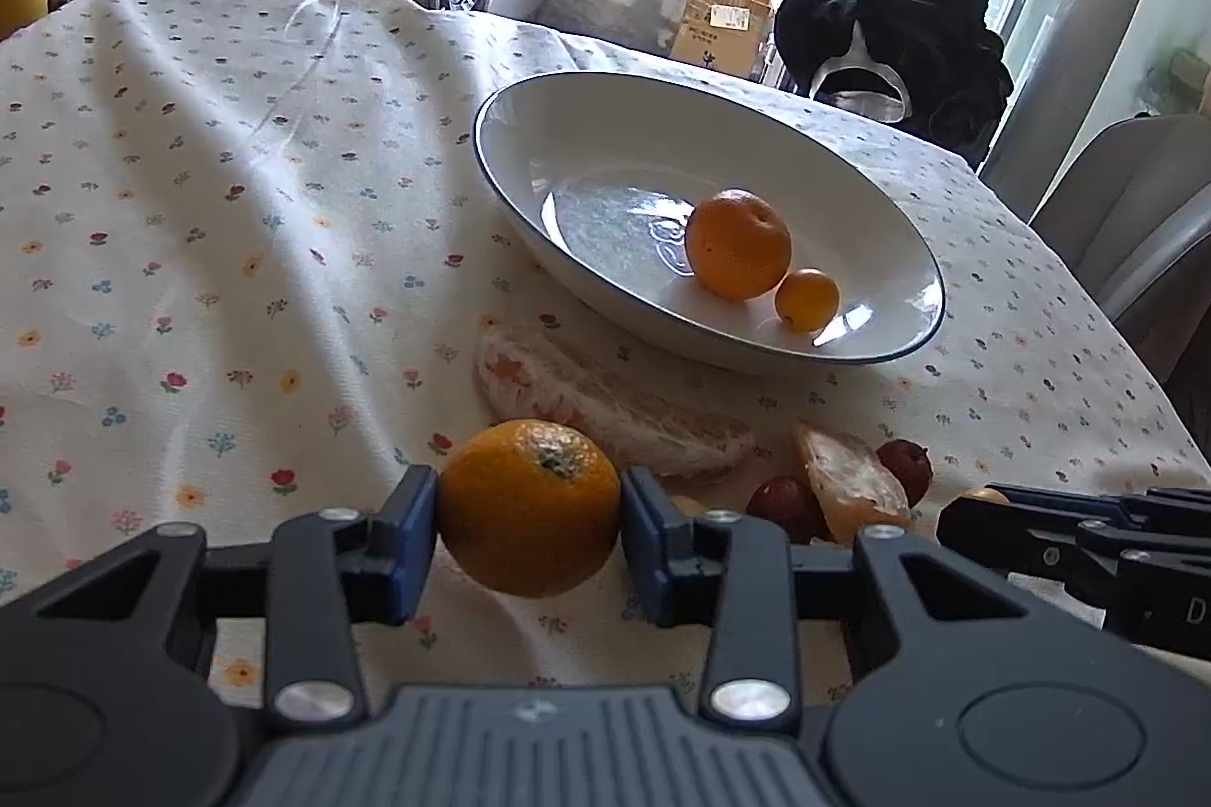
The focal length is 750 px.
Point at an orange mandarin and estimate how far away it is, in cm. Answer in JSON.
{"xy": [530, 508], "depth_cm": 13.2}
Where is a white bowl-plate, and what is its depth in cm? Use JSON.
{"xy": [622, 120], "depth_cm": 35.4}
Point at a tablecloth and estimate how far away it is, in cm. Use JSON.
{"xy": [91, 261], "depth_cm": 22.6}
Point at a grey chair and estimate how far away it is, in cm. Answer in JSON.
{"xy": [1160, 199], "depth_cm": 85.6}
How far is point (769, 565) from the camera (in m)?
0.085
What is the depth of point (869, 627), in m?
0.077
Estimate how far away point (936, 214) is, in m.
0.432
